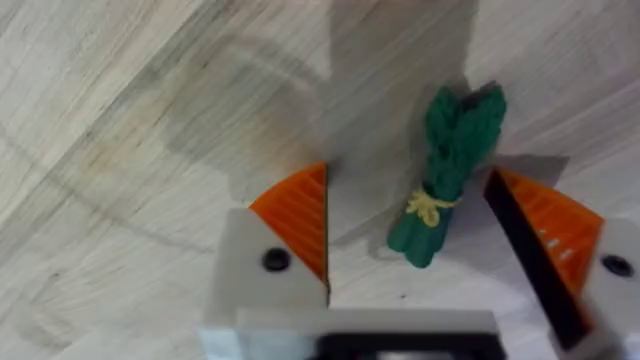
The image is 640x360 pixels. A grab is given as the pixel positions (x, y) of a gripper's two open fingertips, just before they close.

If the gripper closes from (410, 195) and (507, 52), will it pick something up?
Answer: No

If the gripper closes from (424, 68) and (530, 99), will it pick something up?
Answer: No

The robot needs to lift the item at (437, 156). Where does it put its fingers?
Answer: [[392, 168], [478, 179]]

